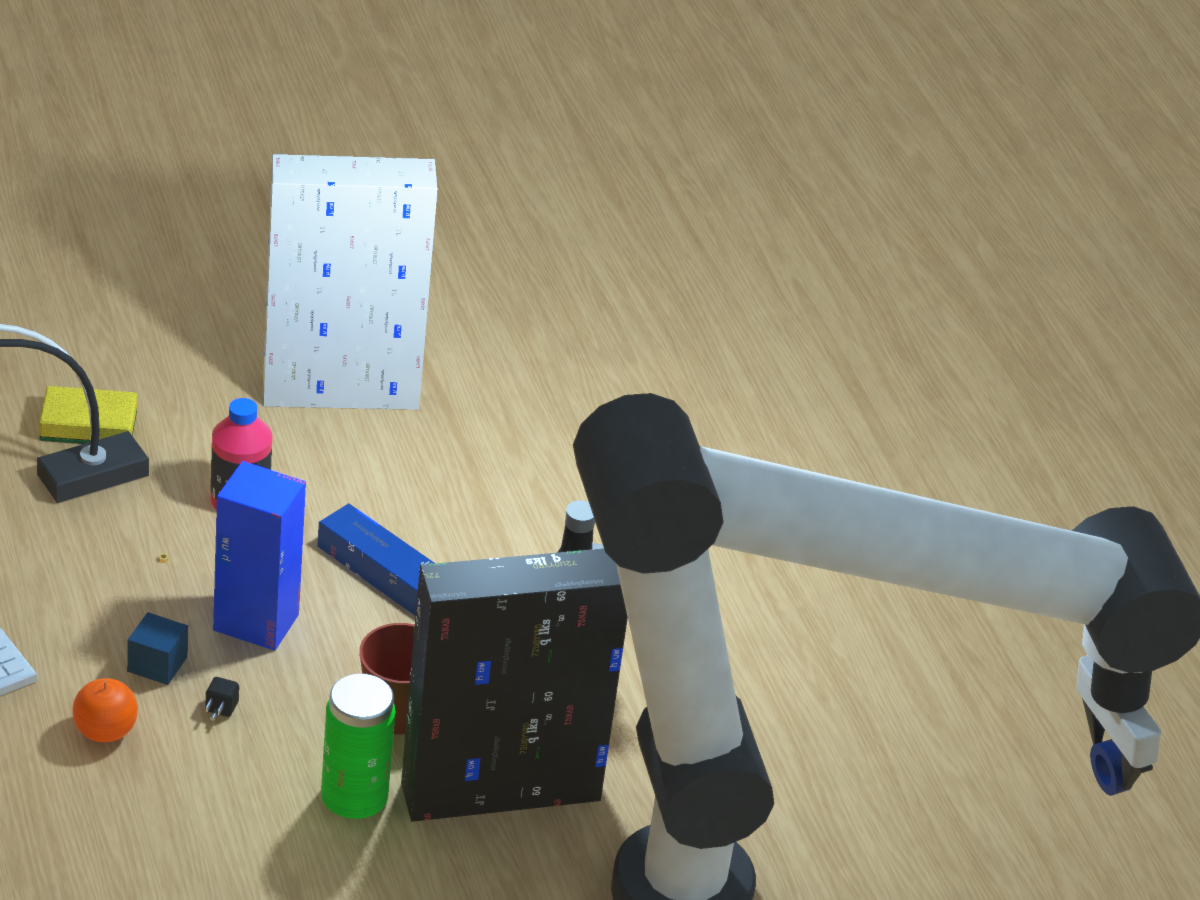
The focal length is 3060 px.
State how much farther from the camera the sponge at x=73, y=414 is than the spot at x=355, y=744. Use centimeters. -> about 46 centimetres
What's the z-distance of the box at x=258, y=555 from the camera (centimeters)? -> about 311 centimetres
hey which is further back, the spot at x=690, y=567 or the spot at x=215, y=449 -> the spot at x=215, y=449
